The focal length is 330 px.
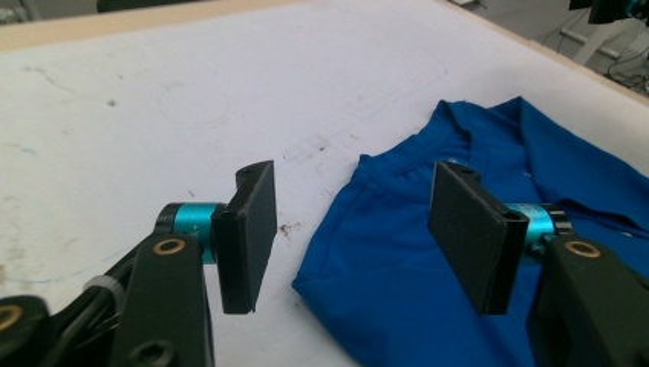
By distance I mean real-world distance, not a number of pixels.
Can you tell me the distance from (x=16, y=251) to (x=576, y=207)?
35.2 centimetres

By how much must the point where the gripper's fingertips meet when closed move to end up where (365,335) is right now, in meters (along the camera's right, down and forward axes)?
(0.009, 0.068, 0.040)

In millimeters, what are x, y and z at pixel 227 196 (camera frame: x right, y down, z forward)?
(-58, 8, 199)

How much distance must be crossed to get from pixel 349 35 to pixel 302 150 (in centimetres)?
21.2

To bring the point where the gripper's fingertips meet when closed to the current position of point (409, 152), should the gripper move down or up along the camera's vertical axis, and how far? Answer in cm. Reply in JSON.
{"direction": "up", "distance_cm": 2.6}

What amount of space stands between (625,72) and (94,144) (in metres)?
3.235

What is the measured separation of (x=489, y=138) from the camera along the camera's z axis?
0.289 meters

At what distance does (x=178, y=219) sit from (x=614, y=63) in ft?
10.965

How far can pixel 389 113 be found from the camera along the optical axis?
0.292 metres

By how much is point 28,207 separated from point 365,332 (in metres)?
0.181

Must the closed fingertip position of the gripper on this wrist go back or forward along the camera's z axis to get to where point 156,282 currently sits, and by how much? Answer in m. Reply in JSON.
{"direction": "back", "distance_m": 0.052}

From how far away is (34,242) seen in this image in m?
0.159

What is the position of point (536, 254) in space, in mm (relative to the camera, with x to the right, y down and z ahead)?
(51, 17, 79)

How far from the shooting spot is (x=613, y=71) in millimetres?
2349

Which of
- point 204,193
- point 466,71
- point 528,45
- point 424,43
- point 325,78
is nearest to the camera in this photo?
point 204,193

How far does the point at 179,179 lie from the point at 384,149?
0.148 m

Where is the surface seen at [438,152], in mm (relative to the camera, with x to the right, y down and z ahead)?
(91, -25, 267)

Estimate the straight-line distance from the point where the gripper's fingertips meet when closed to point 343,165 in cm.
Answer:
12.6

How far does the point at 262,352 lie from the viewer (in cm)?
14.7

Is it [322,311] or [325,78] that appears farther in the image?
[325,78]

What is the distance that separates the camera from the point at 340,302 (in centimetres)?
15.7

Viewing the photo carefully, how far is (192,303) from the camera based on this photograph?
5.6 centimetres

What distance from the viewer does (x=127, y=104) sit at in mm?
235

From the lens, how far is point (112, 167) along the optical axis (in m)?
0.197

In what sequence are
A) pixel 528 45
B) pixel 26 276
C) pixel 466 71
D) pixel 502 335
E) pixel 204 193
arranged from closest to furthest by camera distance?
pixel 26 276 → pixel 502 335 → pixel 204 193 → pixel 466 71 → pixel 528 45

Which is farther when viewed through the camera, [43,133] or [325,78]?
[325,78]
